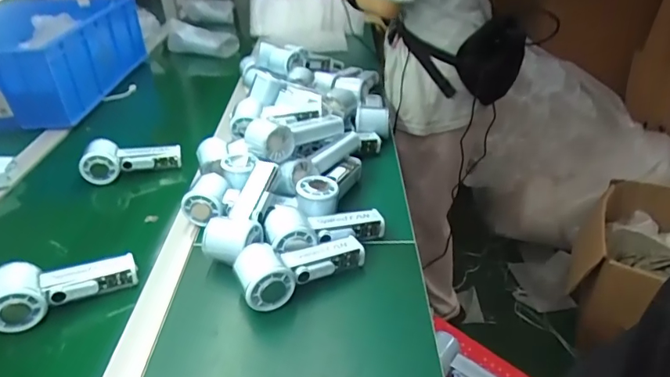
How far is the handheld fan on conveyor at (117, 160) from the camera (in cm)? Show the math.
Endpoints: (79, 161), (181, 161)
Real size ≈ 17.0 cm
Apparent size = 181 - 79 = 102 px
Focal length ≈ 490 px
Distance from the camera = focal length * real size / apparent size = 490 * 17.0 / 102 = 81.7 cm
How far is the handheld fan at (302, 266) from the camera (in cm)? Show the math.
Endpoints: (244, 299), (359, 241)
Real size ≈ 15.0 cm
Apparent size = sqrt((359 - 244)^2 + (299 - 241)^2) = 129 px
Distance from the camera = focal length * real size / apparent size = 490 * 15.0 / 129 = 57.0 cm
